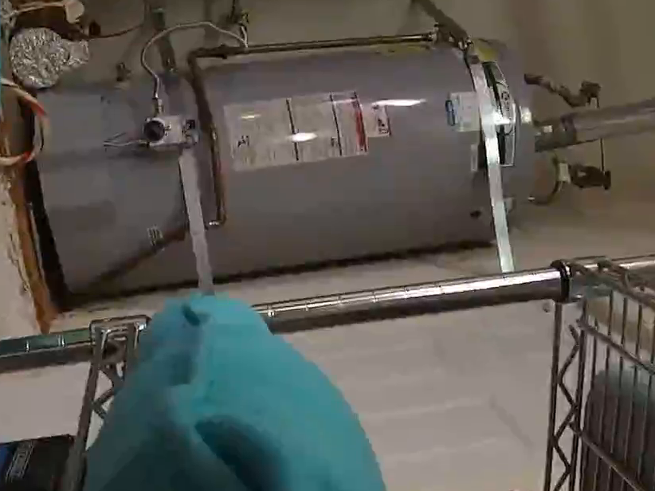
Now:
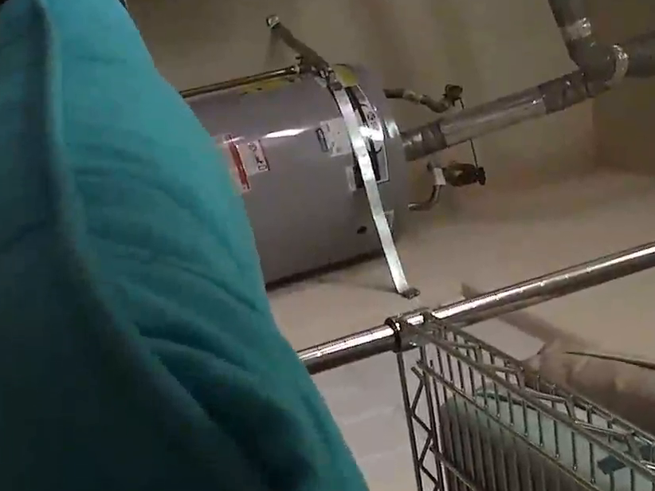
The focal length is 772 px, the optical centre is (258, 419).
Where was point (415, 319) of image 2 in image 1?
[590, 266]
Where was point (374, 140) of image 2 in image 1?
[503, 123]
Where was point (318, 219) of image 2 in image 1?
[432, 195]
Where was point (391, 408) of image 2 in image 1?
[486, 399]
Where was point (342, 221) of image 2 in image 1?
[457, 201]
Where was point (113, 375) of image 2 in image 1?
moved
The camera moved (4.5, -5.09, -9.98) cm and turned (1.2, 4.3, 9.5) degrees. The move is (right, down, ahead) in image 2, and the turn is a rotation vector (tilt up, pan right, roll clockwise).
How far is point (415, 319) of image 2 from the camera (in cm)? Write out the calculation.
In image 1: (590, 266)
Lens distortion: too large to triangulate
Estimated depth ≈ 69.9 cm
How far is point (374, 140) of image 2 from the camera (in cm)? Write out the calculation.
In image 1: (503, 123)
Lens distortion: too large to triangulate
Estimated depth ≈ 233.3 cm
